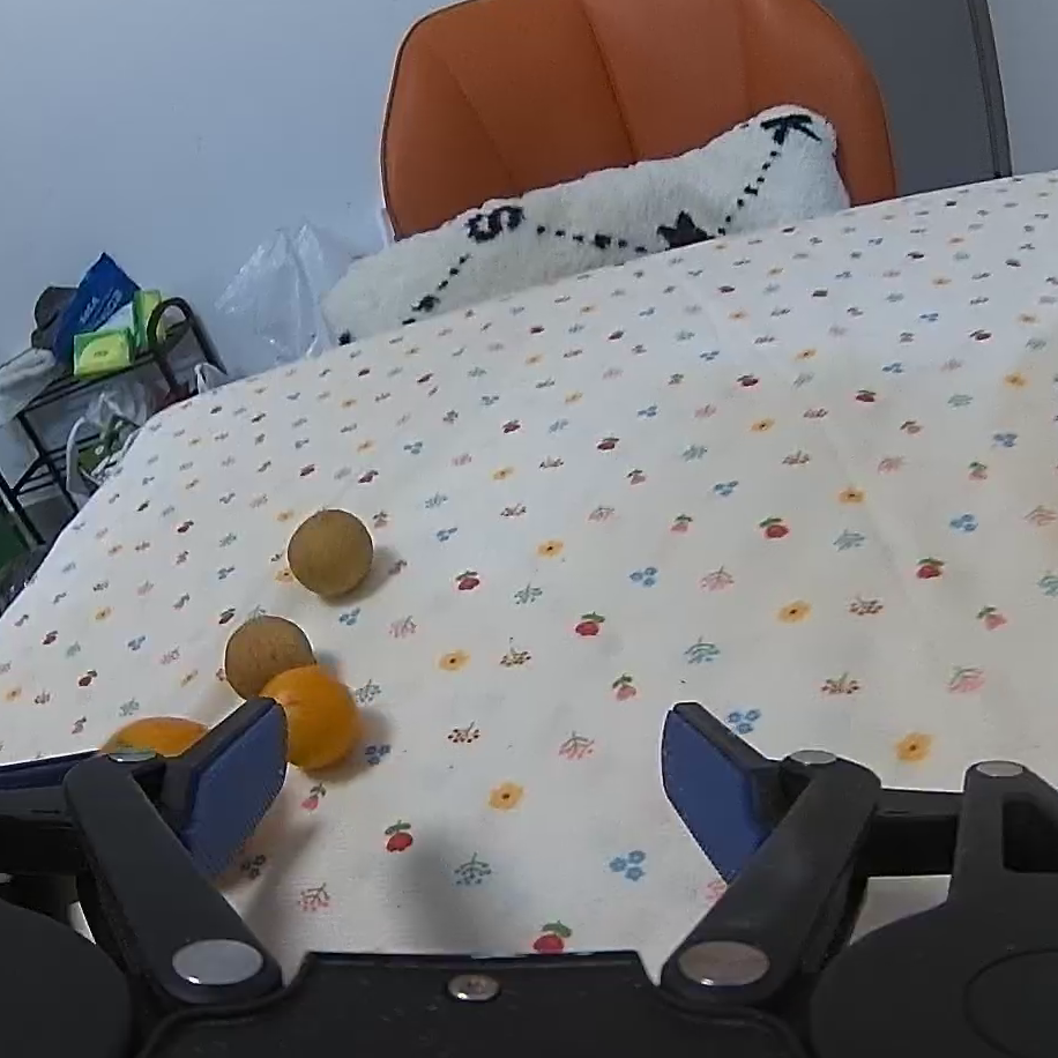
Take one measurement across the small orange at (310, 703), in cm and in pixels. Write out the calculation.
Actual span ≈ 2.5 cm
Edges: (296, 667), (333, 762)
Apparent span = √((333 − 296)² + (762 − 667)²) = 102 px
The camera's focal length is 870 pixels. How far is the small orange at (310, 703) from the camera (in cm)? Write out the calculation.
Depth = focal length × actual span / apparent span = 870 × 2.5 / 102 = 21.3 cm
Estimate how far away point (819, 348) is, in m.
0.296
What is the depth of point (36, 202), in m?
1.782
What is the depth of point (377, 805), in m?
0.194
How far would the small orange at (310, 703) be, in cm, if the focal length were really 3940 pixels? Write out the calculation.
Depth = focal length × actual span / apparent span = 3940 × 2.5 / 102 = 96.6 cm
